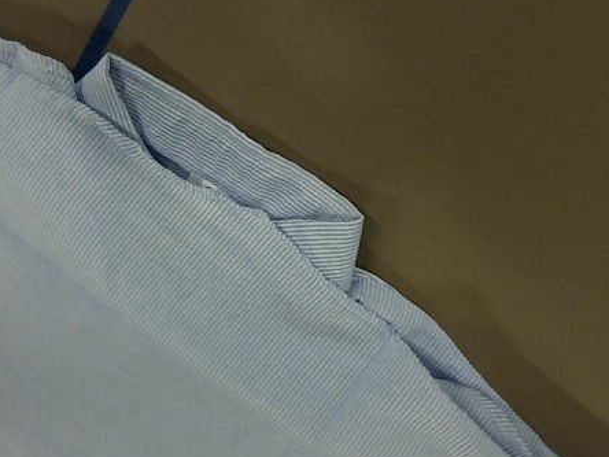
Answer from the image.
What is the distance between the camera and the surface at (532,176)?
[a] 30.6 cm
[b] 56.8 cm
a
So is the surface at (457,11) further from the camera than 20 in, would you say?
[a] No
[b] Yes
a
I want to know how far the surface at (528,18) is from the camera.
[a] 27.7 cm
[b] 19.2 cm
a
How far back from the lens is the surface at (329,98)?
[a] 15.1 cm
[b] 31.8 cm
b
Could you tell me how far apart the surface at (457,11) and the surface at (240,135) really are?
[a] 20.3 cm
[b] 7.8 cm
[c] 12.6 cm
c
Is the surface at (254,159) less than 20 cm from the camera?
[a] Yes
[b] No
b
